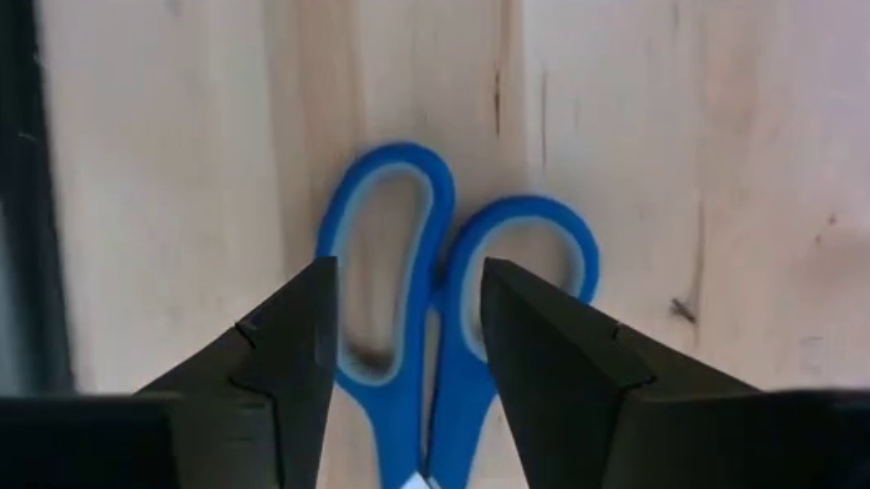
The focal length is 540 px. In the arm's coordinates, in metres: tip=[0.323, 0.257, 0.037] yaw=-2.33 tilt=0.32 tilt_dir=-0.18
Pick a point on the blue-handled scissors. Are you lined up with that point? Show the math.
Blue-handled scissors: pixel (453, 346)
Going straight down, the gripper lands at: (431, 252)
Gap right in the image ~ 0.006 m
Gap up in the image ~ -0.025 m
Image right, in the arm's axes = (cos(yaw), sin(yaw)) = (cos(-2.33), sin(-2.33)) = (-0.688, -0.725)
Image up, in the arm's axes = (-sin(yaw), cos(yaw)) = (0.725, -0.688)
Move = gap right * image right + gap up * image up = 0.006 * (-0.688, -0.725) + (-0.025) * (0.725, -0.688) = (-0.022, 0.013) m
New position = tip + move = (0.323, 0.257) + (-0.022, 0.013) = (0.301, 0.270) m
Length of the move = sqrt((-0.022)**2 + 0.013**2) = 0.026 m
Lined up (within 0.02 m)? 0.026 >= 0.02, so no
